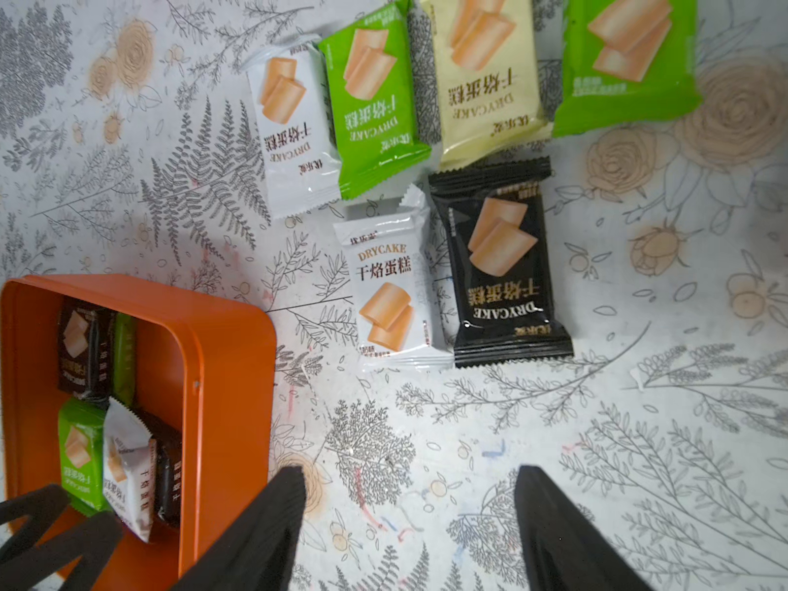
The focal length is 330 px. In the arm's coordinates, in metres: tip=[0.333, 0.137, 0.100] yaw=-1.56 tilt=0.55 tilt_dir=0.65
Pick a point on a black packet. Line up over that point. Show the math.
Black packet: at (510, 327)
Spot straight below the gripper: (467, 393)
Error right in the image ≈ 0.023 m
Error up in the image ≈ 0.036 m
Image right, in the arm's axes = (cos(yaw), sin(yaw)) = (cos(-1.56), sin(-1.56)) = (0.011, -1.000)
Image up, in the arm's axes = (-sin(yaw), cos(yaw)) = (1.000, 0.011)
Move = error right × image right + error up × image up = 0.023 × (0.011, -1.000) + 0.036 × (1.000, 0.011) = (0.036, -0.023) m
New position = tip + move = (0.333, 0.137) + (0.036, -0.023) = (0.369, 0.114) m
Distance to move = √(0.036² + (-0.023)²) = 0.043 m
Lined up already (within 0.02 m)? 0.043 ≥ 0.02, so no
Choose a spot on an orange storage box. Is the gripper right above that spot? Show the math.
Orange storage box: at (205, 362)
Spot straight below the gripper: (467, 393)
Error right in the image ≈ -0.125 m
Error up in the image ≈ 0.015 m
Image right, in the arm's axes = (cos(yaw), sin(yaw)) = (cos(-1.56), sin(-1.56)) = (0.011, -1.000)
Image up, in the arm's axes = (-sin(yaw), cos(yaw)) = (1.000, 0.011)
Move = error right × image right + error up × image up = -0.125 × (0.011, -1.000) + 0.015 × (1.000, 0.011) = (0.014, 0.125) m
New position = tip + move = (0.333, 0.137) + (0.014, 0.125) = (0.347, 0.262) m
Distance to move = √(0.014² + 0.125²) = 0.126 m
Lined up (within 0.02 m)? 0.126 ≥ 0.02, so no
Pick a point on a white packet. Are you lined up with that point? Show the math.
White packet: at (382, 243)
Spot straight below the gripper: (467, 393)
Error right in the image ≈ -0.040 m
Error up in the image ≈ 0.072 m
Image right, in the arm's axes = (cos(yaw), sin(yaw)) = (cos(-1.56), sin(-1.56)) = (0.011, -1.000)
Image up, in the arm's axes = (-sin(yaw), cos(yaw)) = (1.000, 0.011)
Move = error right × image right + error up × image up = -0.040 × (0.011, -1.000) + 0.072 × (1.000, 0.011) = (0.072, 0.041) m
New position = tip + move = (0.333, 0.137) + (0.072, 0.041) = (0.405, 0.178) m
Distance to move = √(0.072² + 0.041²) = 0.083 m
Lined up (within 0.02 m)? 0.083 ≥ 0.02, so no
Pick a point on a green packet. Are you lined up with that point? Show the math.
Green packet: at (366, 52)
Spot straight below the gripper: (467, 393)
Error right in the image ≈ -0.047 m
Error up in the image ≈ 0.161 m
Image right, in the arm's axes = (cos(yaw), sin(yaw)) = (cos(-1.56), sin(-1.56)) = (0.011, -1.000)
Image up, in the arm's axes = (-sin(yaw), cos(yaw)) = (1.000, 0.011)
Move = error right × image right + error up × image up = -0.047 × (0.011, -1.000) + 0.161 × (1.000, 0.011) = (0.160, 0.049) m
New position = tip + move = (0.333, 0.137) + (0.160, 0.049) = (0.493, 0.186) m
Distance to move = √(0.160² + 0.049²) = 0.167 m
Lined up (within 0.02 m)? 0.167 ≥ 0.02, so no
